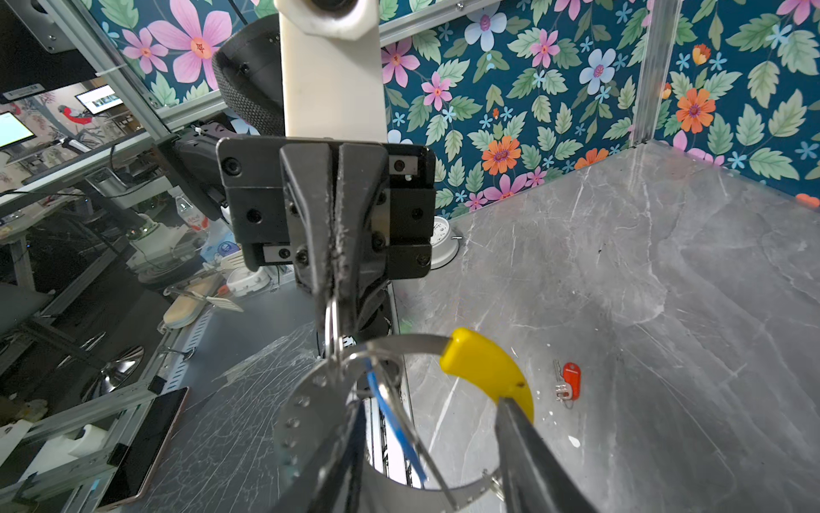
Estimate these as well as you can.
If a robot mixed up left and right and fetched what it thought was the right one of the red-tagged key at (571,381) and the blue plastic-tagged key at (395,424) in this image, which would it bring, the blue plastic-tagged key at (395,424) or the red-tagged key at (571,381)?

The blue plastic-tagged key.

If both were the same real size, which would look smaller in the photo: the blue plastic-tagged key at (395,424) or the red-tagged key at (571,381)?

The red-tagged key.

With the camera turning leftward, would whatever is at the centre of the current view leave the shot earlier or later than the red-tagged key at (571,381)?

Later.

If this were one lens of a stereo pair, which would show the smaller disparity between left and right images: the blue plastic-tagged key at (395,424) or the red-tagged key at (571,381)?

The red-tagged key.

